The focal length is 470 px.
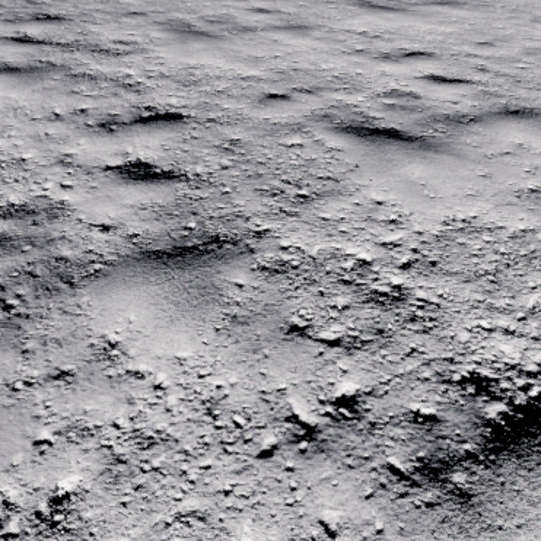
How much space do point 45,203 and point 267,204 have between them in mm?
1727

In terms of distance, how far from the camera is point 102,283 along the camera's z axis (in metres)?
3.08

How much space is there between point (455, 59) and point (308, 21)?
9.31 ft

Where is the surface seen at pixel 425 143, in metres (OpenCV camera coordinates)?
(1.54, -1.27, 4.46)

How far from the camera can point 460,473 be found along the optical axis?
2.17 m

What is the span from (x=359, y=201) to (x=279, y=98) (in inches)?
83.1

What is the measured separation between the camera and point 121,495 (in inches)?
84.6

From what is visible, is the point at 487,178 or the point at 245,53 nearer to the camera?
the point at 487,178

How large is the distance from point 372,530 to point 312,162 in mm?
2939

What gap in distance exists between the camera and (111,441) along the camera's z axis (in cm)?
232

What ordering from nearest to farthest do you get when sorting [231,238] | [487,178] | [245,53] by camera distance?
[231,238], [487,178], [245,53]

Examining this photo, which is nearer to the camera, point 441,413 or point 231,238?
point 441,413

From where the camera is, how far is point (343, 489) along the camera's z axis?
2.14m

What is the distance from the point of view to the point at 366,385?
98.1 inches

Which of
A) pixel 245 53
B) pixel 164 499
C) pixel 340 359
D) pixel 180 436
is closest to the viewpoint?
pixel 164 499

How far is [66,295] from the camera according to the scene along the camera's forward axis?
3003mm

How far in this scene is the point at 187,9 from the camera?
7876mm

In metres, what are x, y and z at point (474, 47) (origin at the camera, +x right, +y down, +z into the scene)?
(3.20, -3.50, 6.77)

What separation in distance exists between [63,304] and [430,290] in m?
2.27

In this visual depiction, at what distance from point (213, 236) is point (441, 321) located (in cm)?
164

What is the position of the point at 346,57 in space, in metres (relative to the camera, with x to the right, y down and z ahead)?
(1.09, -3.08, 6.31)

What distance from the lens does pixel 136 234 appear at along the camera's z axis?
11.2 ft

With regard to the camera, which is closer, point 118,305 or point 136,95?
point 118,305
